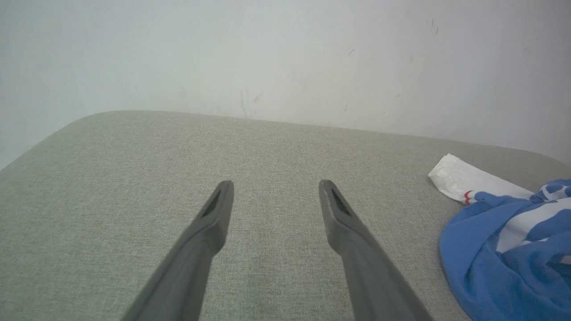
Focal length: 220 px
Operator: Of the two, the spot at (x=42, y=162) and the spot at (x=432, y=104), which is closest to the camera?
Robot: spot at (x=42, y=162)
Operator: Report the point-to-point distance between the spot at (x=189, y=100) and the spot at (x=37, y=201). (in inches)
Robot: 14.9
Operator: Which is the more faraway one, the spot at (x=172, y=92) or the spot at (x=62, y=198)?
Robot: spot at (x=172, y=92)
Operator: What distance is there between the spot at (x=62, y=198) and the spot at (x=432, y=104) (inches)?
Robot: 28.7
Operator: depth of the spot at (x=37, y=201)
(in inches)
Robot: 7.9
